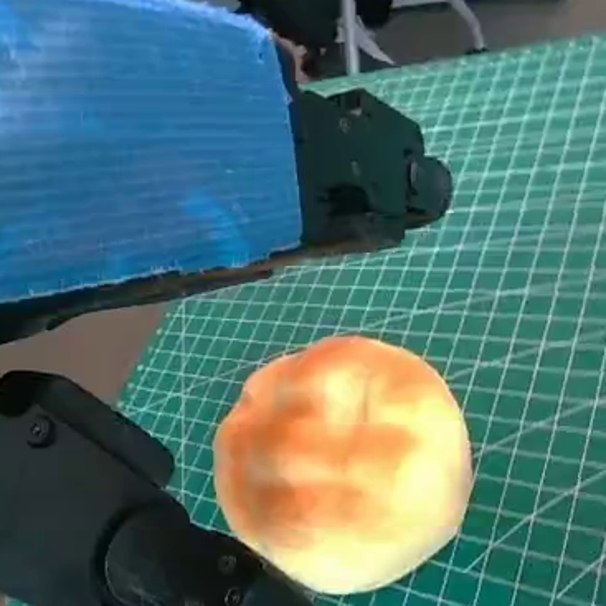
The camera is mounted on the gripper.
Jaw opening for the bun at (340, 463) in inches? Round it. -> 3 in
